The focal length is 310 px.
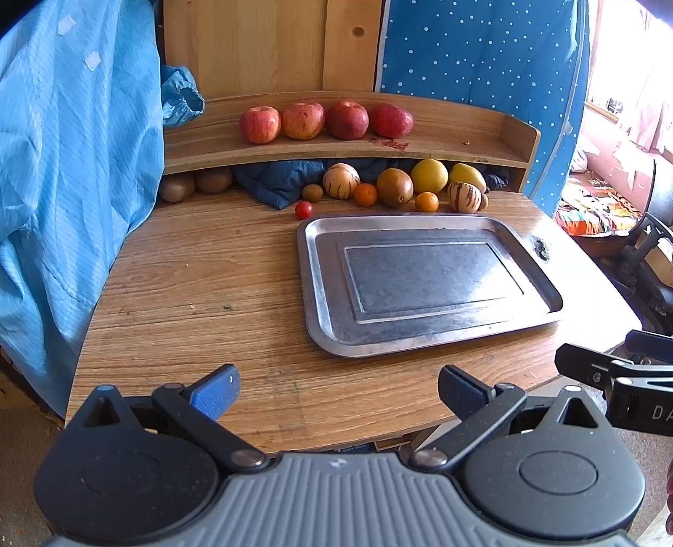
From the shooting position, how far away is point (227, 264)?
0.335m

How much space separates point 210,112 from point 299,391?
0.444m

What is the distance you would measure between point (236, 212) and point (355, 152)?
192 millimetres

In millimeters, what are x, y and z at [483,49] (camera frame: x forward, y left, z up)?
(402, -265, 446)

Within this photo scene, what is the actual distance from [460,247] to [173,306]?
35.1 centimetres

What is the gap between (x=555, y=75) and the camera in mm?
403

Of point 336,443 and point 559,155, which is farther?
point 559,155

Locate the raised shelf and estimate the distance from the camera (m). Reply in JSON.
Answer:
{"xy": [454, 131], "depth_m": 0.520}

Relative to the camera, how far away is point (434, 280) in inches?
13.24

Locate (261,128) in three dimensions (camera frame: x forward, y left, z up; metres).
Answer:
(0.389, 0.112, 0.230)

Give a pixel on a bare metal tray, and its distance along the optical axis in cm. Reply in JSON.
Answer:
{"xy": [320, 295], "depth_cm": 30.6}

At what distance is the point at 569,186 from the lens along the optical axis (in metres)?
1.441

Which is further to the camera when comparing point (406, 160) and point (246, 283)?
point (406, 160)

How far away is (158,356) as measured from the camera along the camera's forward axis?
0.246 m

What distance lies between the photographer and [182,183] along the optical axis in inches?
15.95

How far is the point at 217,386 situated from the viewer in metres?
0.110

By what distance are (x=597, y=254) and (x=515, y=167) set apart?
1529 mm

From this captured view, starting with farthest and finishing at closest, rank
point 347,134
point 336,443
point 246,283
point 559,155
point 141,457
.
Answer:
1. point 559,155
2. point 347,134
3. point 246,283
4. point 336,443
5. point 141,457

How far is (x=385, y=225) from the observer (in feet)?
1.298
